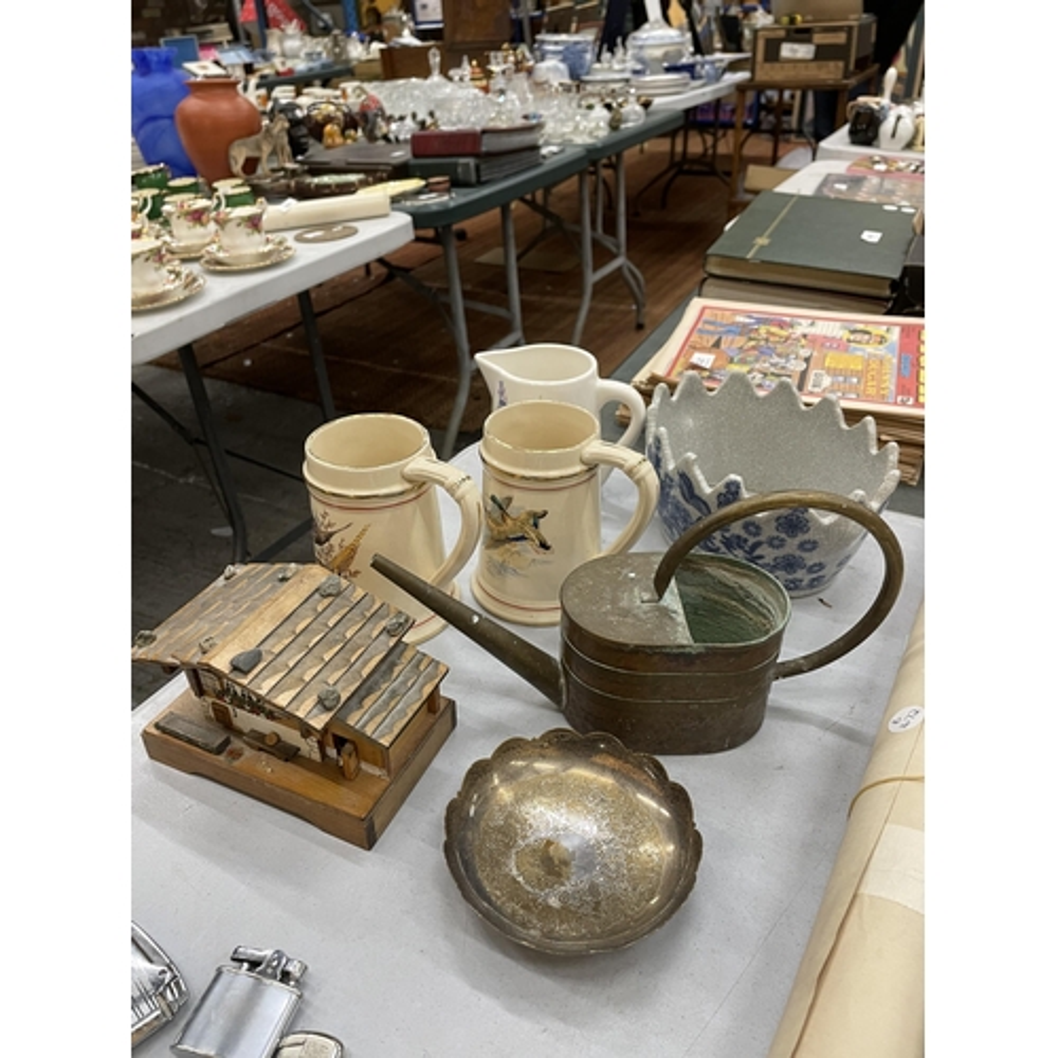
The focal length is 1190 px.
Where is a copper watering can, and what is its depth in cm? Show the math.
Pixel: (671, 635)
Endpoints: (489, 652), (896, 597)
Apparent size = sqrt((896 - 489)^2 + (652 - 597)^2) = 411 px
Physical size: about 23.2 cm
Distance from the camera = focal length * physical size / apparent size = 1190 * 23.2 / 411 = 67.2 cm
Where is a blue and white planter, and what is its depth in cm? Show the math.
Pixel: (767, 466)
Endpoints: (648, 420), (879, 513)
Apparent size = sqrt((879 - 648)^2 + (513 - 420)^2) = 249 px
Physical size: about 17.5 cm
Distance from the camera = focal length * physical size / apparent size = 1190 * 17.5 / 249 = 83.6 cm
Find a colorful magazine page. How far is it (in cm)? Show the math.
Pixel: (803, 354)
Endpoints: (671, 337), (923, 369)
Apparent size = sqrt((923 - 671)^2 + (369 - 337)^2) = 254 px
Physical size: about 22.9 cm
Distance from the camera = focal length * physical size / apparent size = 1190 * 22.9 / 254 = 107.3 cm
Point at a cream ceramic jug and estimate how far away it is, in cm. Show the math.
Pixel: (388, 508)
Endpoints: (337, 420), (443, 627)
Apparent size = sqrt((443 - 337)^2 + (627 - 420)^2) = 233 px
Physical size: about 14.3 cm
Distance from the camera = focal length * physical size / apparent size = 1190 * 14.3 / 233 = 73.0 cm
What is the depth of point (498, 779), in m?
0.657
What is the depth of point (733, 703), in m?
0.673
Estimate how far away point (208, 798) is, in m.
0.675
